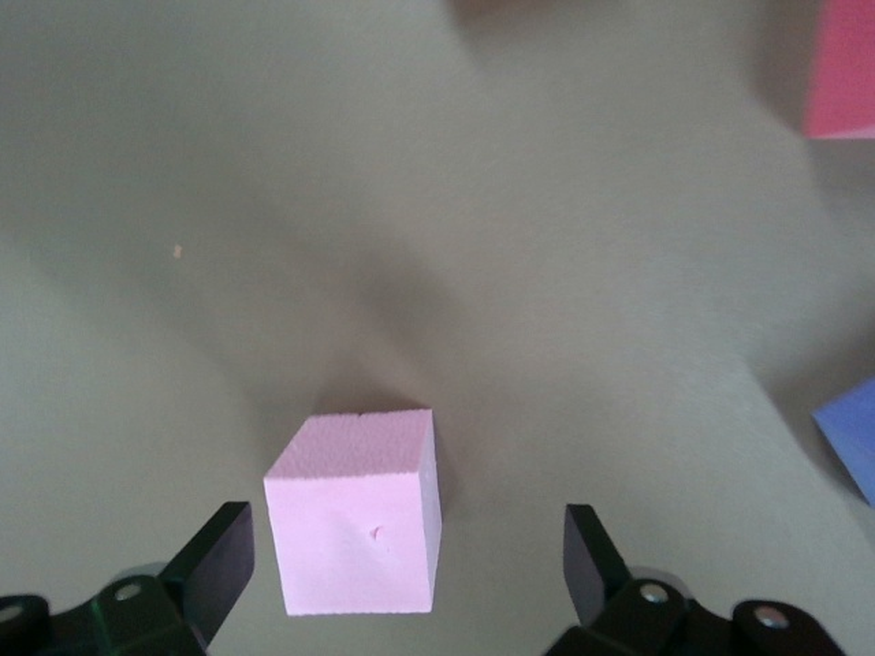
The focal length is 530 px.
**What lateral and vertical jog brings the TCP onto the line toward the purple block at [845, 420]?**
18.6 cm to the right and 1.9 cm up.

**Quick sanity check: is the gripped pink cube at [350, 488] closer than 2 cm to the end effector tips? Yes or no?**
No

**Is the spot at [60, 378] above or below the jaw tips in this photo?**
In the photo, the spot at [60, 378] is above the jaw tips.

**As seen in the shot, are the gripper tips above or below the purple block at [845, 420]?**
The gripper tips appear below the purple block at [845, 420] in the shot.

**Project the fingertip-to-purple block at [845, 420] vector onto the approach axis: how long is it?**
The purple block at [845, 420]: 6.7 cm.

